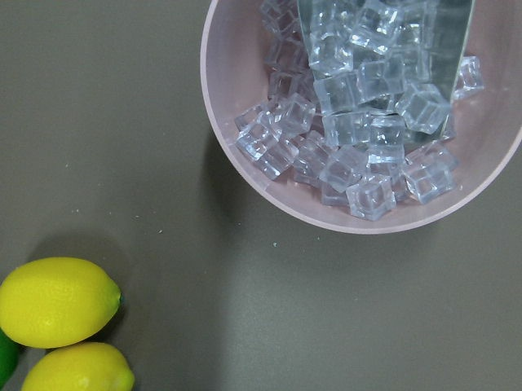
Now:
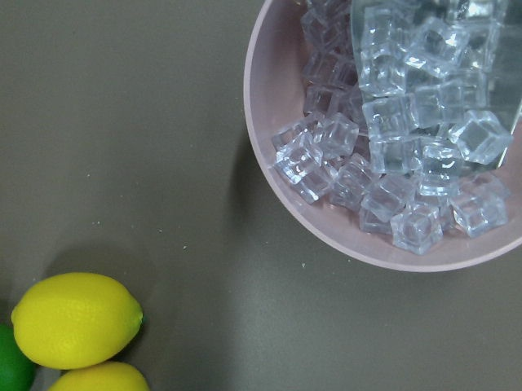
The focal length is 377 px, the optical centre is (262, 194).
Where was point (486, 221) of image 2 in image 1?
[435, 188]
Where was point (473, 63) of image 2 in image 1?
[413, 41]
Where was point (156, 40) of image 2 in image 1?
[127, 35]
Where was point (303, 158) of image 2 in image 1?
[263, 136]
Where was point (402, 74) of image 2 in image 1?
[349, 53]
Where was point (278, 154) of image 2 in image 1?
[240, 133]
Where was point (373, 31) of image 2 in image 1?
[321, 15]
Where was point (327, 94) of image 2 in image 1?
[287, 79]
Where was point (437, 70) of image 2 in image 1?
[381, 48]
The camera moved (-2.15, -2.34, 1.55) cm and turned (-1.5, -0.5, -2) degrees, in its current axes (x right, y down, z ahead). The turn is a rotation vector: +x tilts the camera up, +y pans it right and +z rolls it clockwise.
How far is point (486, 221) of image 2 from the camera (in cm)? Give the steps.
Same point in image 1: (435, 188)
Lens distortion: small
Without the rotation = (435, 188) rotated by (1.5, 0.5, 2) degrees = (439, 184)
Parallax in x = 439 - 486 = -47 px
Pixels from centre = 439 - 262 = 177 px
Depth = (focal length · move right - pixels from centre · move ahead) / parallax = (377 · (-2.15) - 177 · 1.55) / (-47) = (-810.55 - 274.35) / (-47) = -1084.9 / (-47) = 23.1 cm
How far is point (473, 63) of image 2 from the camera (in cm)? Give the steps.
Same point in image 1: (413, 41)
Lens distortion: small
Without the rotation = (413, 41) rotated by (1.5, 0.5, 2) degrees = (424, 34)
Parallax in x = 424 - 473 = -49 px
Pixels from centre = 424 - 262 = 162 px
Depth = (focal length · move right - pixels from centre · move ahead) / parallax = (377 · (-2.15) - 162 · 1.55) / (-49) = (-810.55 - 251.1) / (-49) = -1061.65 / (-49) = 21.7 cm
